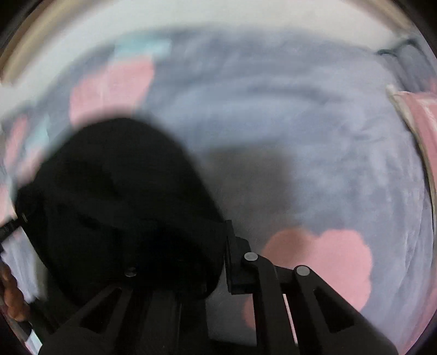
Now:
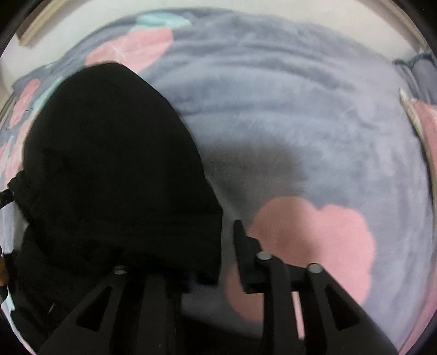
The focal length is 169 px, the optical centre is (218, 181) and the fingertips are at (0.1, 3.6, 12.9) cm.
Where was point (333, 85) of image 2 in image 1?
[322, 100]
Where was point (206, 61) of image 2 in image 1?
[194, 92]
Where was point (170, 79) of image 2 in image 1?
[162, 117]
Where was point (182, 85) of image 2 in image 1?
[175, 123]
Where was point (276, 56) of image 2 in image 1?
[264, 76]
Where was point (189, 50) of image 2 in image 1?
[174, 80]
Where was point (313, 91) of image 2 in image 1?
[304, 112]
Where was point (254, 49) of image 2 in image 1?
[240, 72]
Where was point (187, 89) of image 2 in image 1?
[182, 128]
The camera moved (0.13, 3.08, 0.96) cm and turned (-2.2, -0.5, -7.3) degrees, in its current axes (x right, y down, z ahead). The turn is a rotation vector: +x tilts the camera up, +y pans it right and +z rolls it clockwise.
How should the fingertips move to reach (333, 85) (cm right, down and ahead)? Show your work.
In image 1: (322, 100)
Lens distortion: too large to triangulate
Depth by eye ~ 14.9 cm
Right of the camera ~ 14.4 cm
Down from the camera ~ -12.1 cm
From the fingertips = (right, down, depth) - fingertips = (14.4, -12.1, 14.9) - (0.1, 3.6, 12.9) = (14.3, -15.7, 2.0) cm
Would closing now pinch that exact spot? no
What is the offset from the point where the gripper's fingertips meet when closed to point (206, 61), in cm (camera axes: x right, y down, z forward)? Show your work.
In image 1: (194, 92)
Lens distortion: too large to triangulate
Depth by eye ~ 17.0 cm
Right of the camera ~ -1.5 cm
Down from the camera ~ -15.0 cm
From the fingertips = (right, down, depth) - fingertips = (-1.5, -15.0, 17.0) - (0.1, 3.6, 12.9) = (-1.6, -18.6, 4.1) cm
Would closing now pinch that exact spot? no
